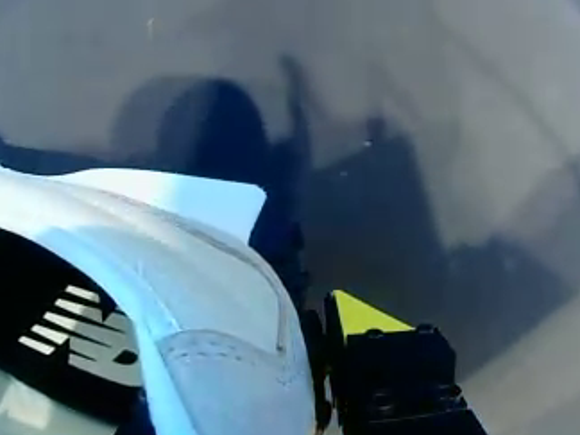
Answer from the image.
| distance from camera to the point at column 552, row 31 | 18.8 cm |
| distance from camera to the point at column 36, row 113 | 15.4 cm |
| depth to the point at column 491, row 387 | 21.8 cm |
